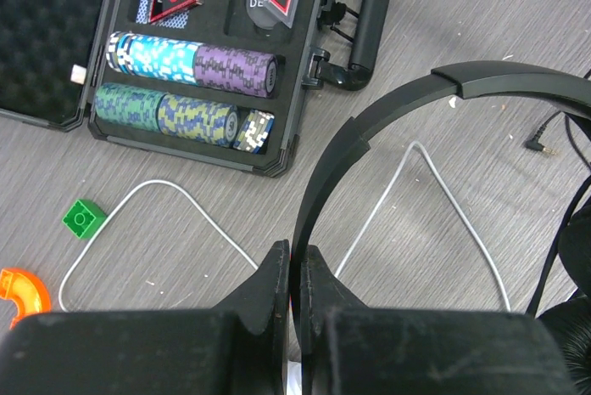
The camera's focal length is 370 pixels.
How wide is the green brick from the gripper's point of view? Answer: 3.8 cm
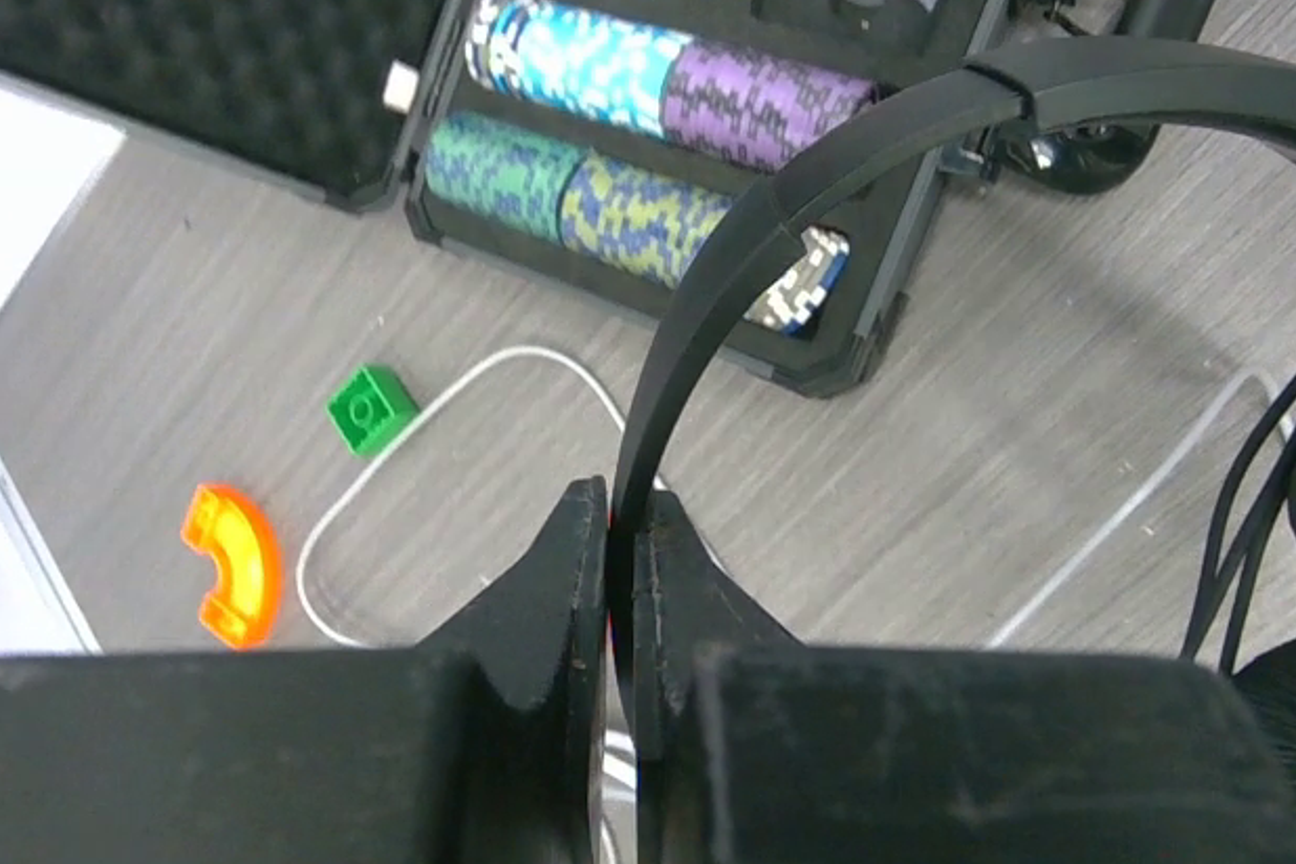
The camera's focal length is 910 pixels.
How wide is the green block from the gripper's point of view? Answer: 3.9 cm
